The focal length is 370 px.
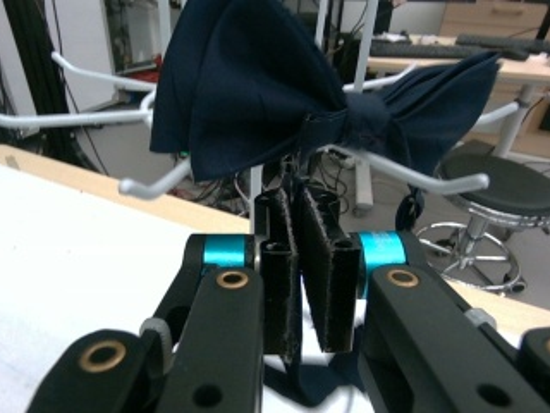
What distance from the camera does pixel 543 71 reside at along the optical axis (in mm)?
1182

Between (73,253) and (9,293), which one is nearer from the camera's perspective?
(9,293)

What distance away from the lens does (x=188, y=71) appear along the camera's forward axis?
0.103 m

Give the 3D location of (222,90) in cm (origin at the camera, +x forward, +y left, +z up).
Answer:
(10.1, 1.4, 3.1)

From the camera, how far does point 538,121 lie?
2149 mm

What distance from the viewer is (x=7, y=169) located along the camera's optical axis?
51.1 cm

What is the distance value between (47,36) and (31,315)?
111.3cm

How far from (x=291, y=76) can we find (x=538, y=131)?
2568 mm

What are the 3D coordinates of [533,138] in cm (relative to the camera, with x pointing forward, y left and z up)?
(218.9, -146.3, 38.5)

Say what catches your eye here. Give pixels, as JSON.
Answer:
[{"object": "navy bow tie", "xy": [250, 85]}]

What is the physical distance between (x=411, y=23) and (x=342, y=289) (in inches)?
95.06

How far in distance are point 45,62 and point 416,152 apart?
1317mm

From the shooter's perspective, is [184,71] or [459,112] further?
[459,112]

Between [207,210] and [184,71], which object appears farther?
[207,210]

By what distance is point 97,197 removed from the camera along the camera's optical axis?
18.18 inches

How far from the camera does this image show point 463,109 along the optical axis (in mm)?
135

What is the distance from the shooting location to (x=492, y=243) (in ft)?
4.708

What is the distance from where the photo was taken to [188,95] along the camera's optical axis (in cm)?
10.9
